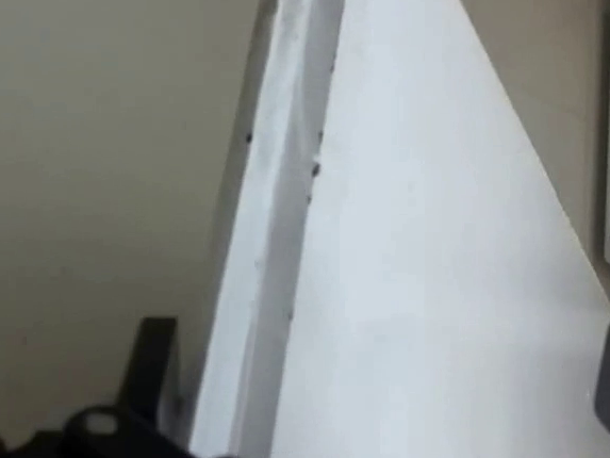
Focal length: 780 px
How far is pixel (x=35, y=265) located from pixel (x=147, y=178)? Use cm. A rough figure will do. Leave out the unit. 10
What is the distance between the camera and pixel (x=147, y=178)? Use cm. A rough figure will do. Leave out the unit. 54
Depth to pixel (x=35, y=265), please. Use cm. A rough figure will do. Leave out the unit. 48
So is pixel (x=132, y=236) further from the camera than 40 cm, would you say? Yes.
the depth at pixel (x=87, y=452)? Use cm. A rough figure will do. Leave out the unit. 11
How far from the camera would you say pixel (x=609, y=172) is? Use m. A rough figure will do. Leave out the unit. 0.75
